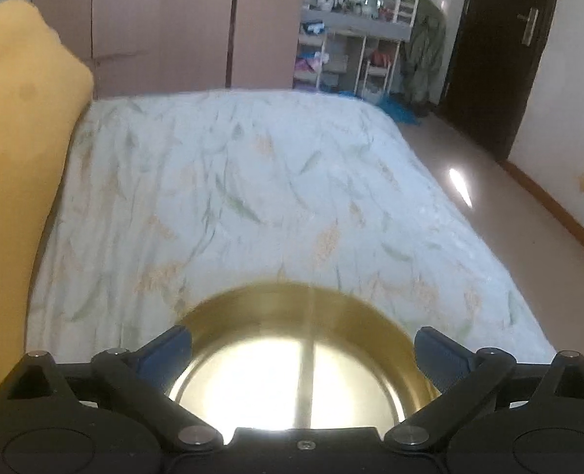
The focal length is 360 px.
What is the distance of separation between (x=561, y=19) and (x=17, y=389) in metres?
2.581

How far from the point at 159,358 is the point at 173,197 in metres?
0.510

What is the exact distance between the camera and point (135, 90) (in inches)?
75.06

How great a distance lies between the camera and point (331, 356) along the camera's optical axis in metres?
0.407

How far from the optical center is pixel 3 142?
370mm

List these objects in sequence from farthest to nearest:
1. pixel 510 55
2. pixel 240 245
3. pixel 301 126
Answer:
pixel 510 55 → pixel 301 126 → pixel 240 245

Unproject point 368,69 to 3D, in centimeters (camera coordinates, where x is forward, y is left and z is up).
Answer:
(246.0, -55.9, 124.3)

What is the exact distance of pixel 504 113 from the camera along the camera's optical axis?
2.117 meters

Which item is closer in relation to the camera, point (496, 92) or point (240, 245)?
point (240, 245)

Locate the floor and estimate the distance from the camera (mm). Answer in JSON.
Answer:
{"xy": [502, 188], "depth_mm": 1980}

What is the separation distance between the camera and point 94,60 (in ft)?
5.616

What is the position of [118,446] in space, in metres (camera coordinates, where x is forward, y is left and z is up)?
(0.052, 0.032, -0.037)

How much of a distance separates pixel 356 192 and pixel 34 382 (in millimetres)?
608

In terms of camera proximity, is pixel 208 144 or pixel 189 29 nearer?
pixel 208 144

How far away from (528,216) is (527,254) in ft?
1.326

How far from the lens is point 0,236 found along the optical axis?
33.4 centimetres

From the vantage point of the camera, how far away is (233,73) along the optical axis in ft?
6.540

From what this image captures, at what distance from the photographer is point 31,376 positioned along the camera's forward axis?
74 millimetres
